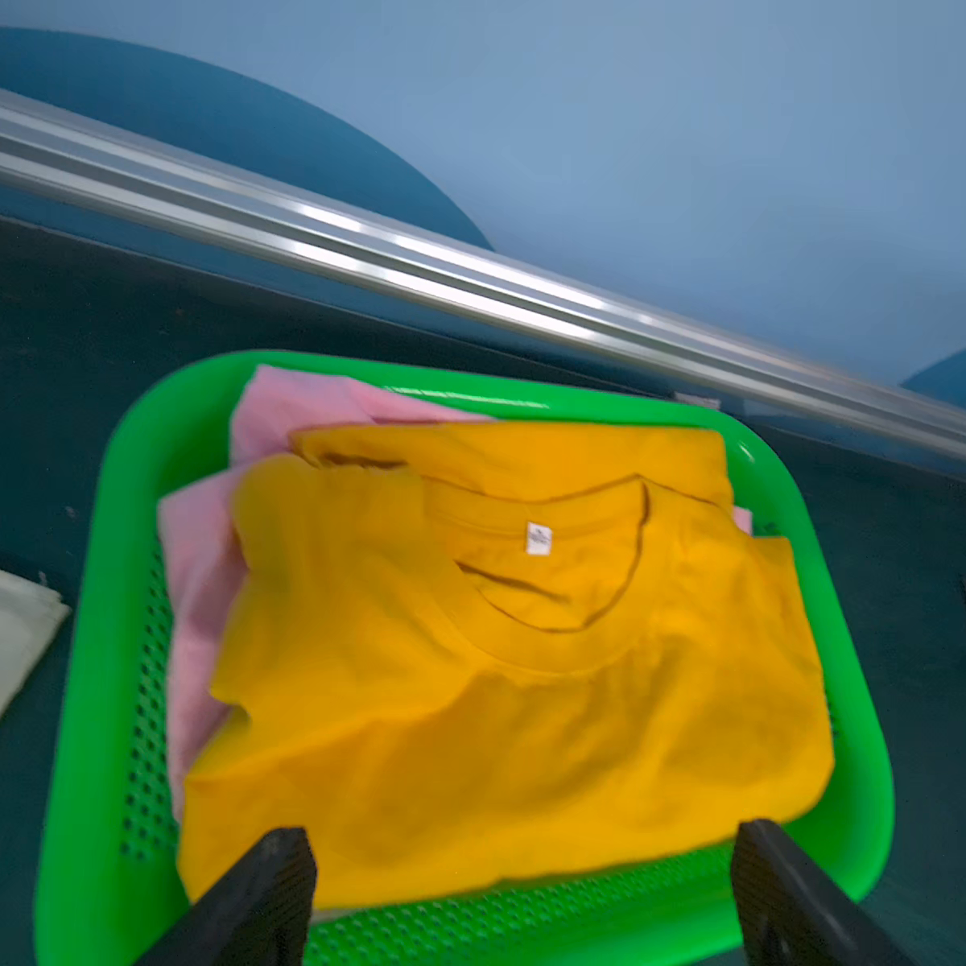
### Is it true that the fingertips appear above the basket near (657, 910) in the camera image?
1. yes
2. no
1. yes

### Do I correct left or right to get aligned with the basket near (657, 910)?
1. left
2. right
2. right

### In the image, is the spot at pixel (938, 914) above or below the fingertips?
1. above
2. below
2. below

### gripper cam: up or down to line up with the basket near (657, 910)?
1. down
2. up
1. down

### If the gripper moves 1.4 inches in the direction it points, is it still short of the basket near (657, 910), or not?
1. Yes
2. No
1. Yes

